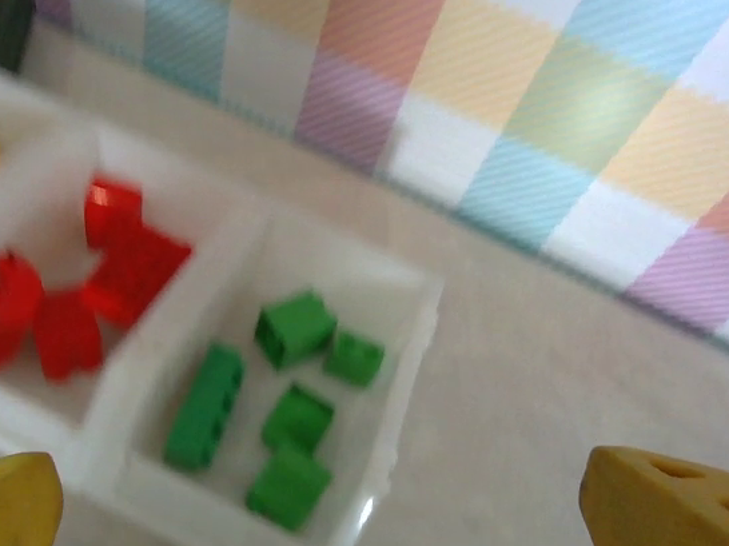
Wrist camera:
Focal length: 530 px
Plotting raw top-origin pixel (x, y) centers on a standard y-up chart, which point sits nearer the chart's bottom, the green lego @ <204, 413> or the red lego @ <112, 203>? the red lego
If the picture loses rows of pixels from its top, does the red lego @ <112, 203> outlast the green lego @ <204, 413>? no
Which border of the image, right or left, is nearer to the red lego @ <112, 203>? left
